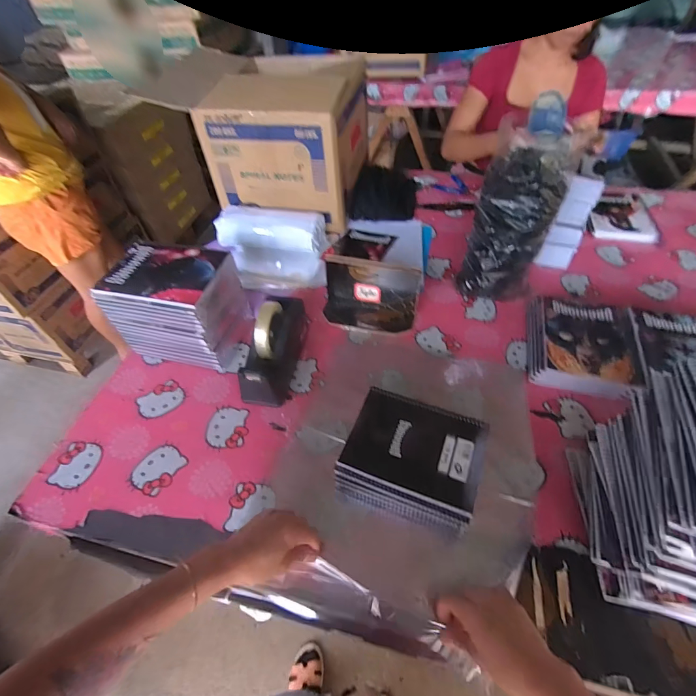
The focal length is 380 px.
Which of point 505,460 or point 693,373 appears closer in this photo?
point 693,373

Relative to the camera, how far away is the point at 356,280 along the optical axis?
80.7cm

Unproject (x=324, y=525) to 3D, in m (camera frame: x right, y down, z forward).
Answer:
(-0.036, 0.271, 0.582)

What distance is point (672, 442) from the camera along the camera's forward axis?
426mm

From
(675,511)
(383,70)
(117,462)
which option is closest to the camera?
(675,511)

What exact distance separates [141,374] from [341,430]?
16.73 inches

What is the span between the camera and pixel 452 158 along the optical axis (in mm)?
1234

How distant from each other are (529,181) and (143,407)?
0.801 metres

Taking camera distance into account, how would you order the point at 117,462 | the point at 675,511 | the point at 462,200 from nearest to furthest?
the point at 675,511
the point at 117,462
the point at 462,200

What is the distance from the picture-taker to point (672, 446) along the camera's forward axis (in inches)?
16.65

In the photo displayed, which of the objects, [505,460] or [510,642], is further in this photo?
[505,460]

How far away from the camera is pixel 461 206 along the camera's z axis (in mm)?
1126

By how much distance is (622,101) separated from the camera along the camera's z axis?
1845 mm

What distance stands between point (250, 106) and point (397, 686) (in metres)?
1.684

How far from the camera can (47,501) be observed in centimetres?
61.2

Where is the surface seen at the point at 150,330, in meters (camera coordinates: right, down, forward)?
(-0.369, -0.034, 0.712)

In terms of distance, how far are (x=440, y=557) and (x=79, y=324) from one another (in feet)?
6.402

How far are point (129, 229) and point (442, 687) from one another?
2.499m

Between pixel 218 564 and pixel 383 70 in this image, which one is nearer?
pixel 218 564

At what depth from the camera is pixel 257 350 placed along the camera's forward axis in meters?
0.678

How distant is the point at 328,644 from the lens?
1.194m

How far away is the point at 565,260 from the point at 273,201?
75.2 cm

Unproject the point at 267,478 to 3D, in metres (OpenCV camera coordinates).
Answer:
(-0.130, 0.210, 0.615)
